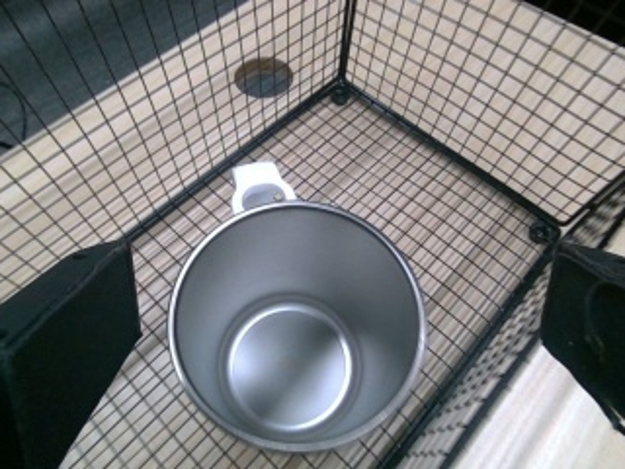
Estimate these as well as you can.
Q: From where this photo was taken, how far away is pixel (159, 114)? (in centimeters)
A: It's about 33.1 cm away.
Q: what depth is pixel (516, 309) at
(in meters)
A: I'd say 0.254 m.
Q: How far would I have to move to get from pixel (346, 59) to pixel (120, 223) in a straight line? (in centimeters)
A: Roughly 20.8 cm.
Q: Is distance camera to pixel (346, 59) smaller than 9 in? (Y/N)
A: N
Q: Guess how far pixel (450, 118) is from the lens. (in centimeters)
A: I'd estimate 30.2 cm.
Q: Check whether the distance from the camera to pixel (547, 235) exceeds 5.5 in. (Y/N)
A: Y
